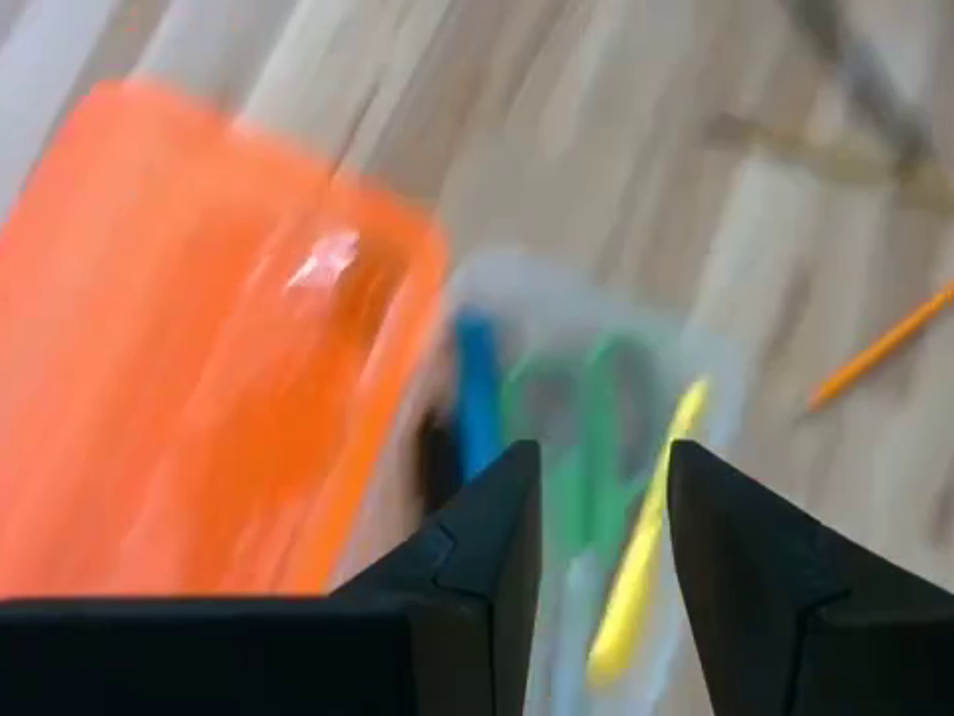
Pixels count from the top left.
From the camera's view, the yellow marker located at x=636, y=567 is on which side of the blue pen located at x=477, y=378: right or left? right
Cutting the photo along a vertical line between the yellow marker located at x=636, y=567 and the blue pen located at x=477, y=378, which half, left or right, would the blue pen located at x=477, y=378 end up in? left
